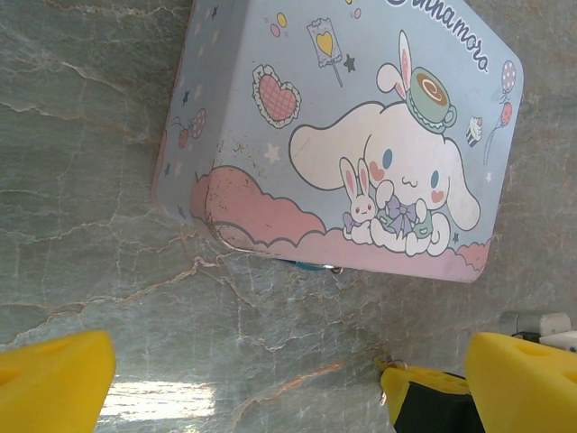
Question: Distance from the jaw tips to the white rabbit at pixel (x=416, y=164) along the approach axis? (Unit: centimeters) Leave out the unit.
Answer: 8.1

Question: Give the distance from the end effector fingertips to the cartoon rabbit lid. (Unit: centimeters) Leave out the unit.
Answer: 7.5

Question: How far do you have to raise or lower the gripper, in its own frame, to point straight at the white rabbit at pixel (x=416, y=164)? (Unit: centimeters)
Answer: up: 2.5

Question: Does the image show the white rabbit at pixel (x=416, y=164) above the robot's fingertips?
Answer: yes

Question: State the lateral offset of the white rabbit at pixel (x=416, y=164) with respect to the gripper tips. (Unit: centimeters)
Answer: right: 5.5

